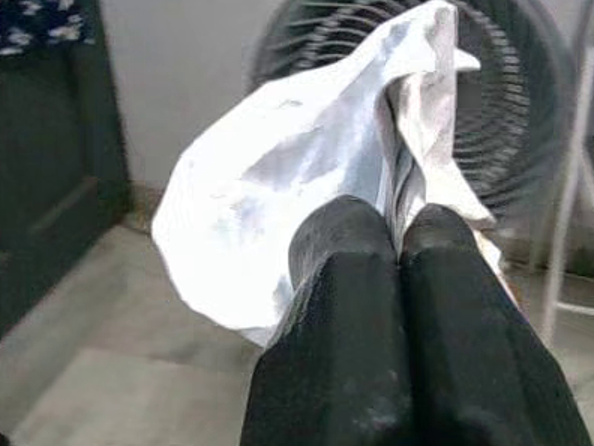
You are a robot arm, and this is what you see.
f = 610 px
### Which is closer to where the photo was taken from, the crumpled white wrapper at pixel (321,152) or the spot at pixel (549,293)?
The crumpled white wrapper at pixel (321,152) is closer to the camera.

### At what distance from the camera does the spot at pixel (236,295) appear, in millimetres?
The camera is 113 mm from the spot at pixel (236,295).

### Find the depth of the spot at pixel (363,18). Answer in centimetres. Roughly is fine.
That's 47 cm.

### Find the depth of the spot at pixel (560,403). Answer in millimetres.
Its depth is about 62 mm.

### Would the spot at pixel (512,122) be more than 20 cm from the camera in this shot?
Yes.

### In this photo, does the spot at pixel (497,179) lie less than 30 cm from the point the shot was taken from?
No.

